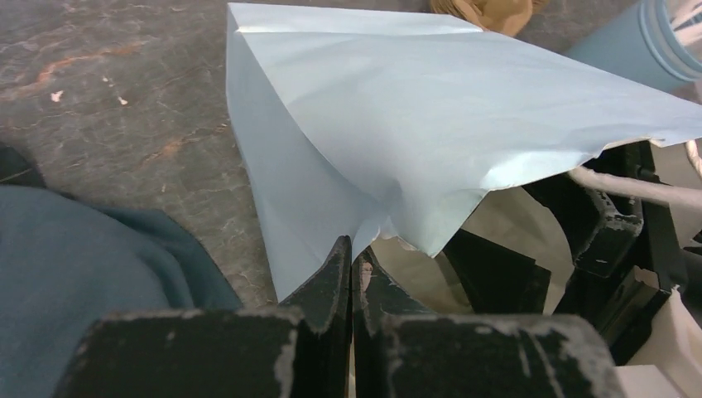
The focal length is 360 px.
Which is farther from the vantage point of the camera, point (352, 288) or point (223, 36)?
point (223, 36)

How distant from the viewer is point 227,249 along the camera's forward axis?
0.32 meters

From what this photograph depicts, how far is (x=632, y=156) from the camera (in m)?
0.15

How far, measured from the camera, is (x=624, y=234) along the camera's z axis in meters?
0.11

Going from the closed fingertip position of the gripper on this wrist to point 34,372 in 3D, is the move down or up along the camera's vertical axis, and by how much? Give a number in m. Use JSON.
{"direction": "down", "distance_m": 0.068}

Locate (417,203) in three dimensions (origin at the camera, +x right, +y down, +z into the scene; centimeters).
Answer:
(2.1, 0.1, 12.1)

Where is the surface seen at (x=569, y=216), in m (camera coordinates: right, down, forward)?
(0.077, 0.006, 0.129)

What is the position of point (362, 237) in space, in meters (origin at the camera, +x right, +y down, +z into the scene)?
(0.002, 0.014, 0.136)

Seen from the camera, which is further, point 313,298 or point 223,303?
point 223,303

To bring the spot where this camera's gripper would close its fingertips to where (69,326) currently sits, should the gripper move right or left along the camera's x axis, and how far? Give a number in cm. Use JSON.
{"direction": "left", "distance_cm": 15.1}

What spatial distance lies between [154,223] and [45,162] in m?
0.10

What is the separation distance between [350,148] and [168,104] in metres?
0.26

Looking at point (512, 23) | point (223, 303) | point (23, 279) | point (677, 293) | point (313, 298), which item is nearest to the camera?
point (313, 298)

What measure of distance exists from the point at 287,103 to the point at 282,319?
15.4cm

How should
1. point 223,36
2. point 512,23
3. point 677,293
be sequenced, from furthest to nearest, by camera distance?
point 512,23, point 223,36, point 677,293

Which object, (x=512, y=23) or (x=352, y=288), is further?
(x=512, y=23)

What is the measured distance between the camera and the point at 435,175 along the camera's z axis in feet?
0.40

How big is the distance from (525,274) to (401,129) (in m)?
0.13

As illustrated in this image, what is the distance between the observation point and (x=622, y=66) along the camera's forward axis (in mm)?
390

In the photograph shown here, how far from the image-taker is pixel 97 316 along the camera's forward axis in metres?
0.20

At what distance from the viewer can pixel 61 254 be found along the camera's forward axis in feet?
0.68

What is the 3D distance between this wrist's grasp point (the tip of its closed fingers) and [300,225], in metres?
0.04

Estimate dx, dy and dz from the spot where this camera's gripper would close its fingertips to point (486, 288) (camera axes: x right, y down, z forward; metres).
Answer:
(0.076, 0.032, 0.054)

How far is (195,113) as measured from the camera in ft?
1.09

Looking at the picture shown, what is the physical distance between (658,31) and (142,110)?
1.642 ft

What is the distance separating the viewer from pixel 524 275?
0.21 meters

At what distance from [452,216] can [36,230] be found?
0.826 feet
